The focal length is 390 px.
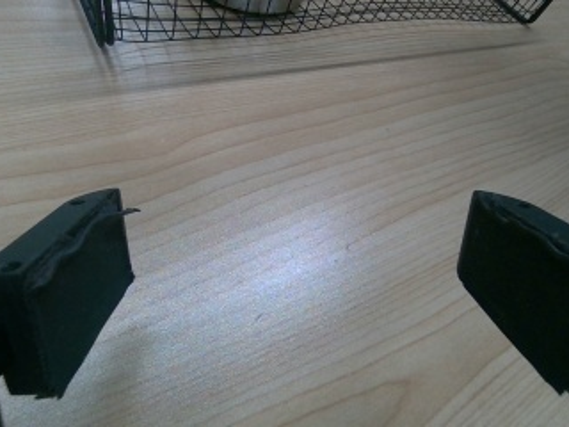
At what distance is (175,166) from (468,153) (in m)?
0.163

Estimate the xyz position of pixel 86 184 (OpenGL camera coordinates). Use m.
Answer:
(-0.077, 0.011, -0.147)

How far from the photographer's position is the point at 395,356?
0.467 ft

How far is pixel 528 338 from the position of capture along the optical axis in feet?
0.260

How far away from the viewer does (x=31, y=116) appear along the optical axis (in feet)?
0.516

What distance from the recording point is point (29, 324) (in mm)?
63

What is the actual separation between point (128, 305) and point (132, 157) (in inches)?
2.53

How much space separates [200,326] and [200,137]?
0.087 metres

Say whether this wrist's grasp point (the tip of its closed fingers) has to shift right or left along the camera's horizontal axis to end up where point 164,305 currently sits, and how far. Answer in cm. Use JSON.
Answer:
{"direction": "left", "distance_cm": 4.7}

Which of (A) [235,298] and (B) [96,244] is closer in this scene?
(B) [96,244]

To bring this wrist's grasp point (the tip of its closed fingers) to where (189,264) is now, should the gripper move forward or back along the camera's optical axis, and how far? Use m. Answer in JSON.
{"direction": "forward", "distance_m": 0.029}

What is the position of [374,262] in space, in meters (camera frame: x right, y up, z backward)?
(0.037, -0.020, -0.163)

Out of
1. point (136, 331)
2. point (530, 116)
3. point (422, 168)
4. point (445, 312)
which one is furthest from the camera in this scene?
point (530, 116)

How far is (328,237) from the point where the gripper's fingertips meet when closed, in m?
0.054

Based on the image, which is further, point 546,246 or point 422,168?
point 422,168

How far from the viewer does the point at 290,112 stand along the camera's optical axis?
0.660ft

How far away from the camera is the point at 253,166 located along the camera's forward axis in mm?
175

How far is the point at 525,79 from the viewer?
295 millimetres

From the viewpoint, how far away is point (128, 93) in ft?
0.588

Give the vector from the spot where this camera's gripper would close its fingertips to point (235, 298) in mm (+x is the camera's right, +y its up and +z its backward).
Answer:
(-23, -28, -26)

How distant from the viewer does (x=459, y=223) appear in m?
0.190

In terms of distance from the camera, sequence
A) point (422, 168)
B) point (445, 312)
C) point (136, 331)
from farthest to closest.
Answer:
1. point (422, 168)
2. point (445, 312)
3. point (136, 331)

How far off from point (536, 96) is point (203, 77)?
240 millimetres

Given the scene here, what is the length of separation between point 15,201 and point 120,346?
0.067 meters

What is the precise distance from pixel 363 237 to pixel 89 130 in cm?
12.6

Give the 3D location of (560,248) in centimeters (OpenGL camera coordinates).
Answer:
(5.0, -0.6, -7.2)
